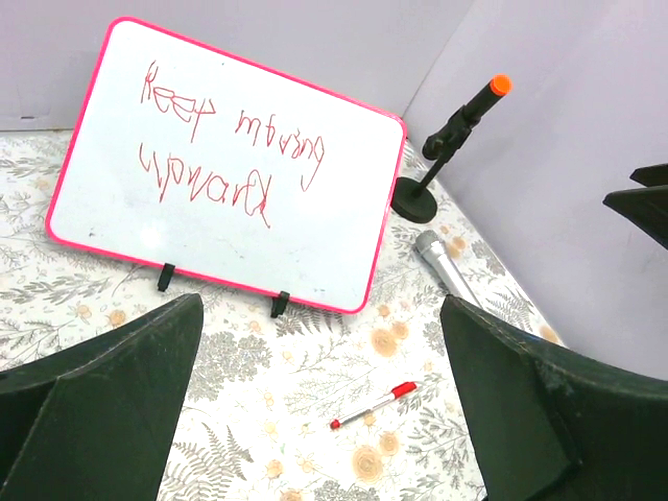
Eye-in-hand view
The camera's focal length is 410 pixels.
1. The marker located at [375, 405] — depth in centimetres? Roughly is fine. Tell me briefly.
54 cm or so.
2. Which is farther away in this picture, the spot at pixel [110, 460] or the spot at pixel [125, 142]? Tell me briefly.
Looks like the spot at pixel [125, 142].
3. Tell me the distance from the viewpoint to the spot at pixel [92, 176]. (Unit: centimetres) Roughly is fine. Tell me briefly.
Roughly 50 cm.
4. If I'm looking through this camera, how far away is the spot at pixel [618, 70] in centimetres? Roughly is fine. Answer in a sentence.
It's roughly 66 cm from the lens.
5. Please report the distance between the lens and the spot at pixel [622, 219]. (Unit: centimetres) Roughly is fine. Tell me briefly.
About 69 cm.
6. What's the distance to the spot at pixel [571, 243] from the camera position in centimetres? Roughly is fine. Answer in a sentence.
I'd estimate 77 cm.
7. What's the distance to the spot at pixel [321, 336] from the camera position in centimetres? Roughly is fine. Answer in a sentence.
Its depth is about 57 cm.
